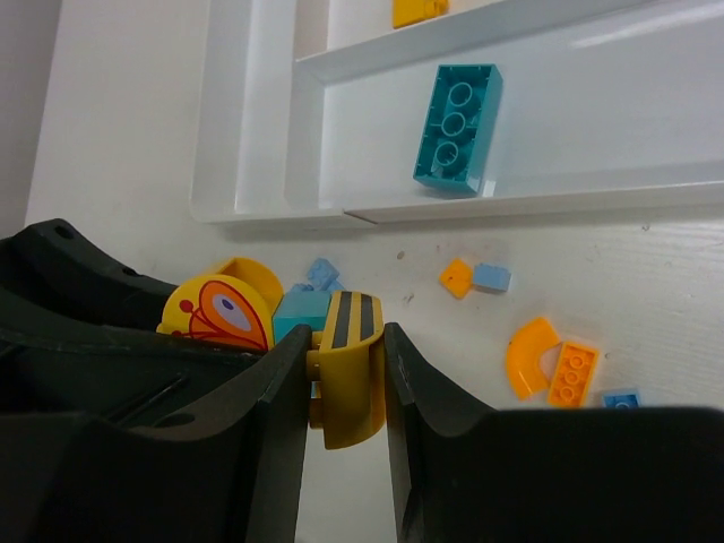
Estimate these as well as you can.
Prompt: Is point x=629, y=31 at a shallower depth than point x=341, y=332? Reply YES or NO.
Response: NO

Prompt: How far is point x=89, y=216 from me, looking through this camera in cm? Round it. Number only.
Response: 47

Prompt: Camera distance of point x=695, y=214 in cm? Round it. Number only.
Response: 20

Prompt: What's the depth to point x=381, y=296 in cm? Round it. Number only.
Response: 28

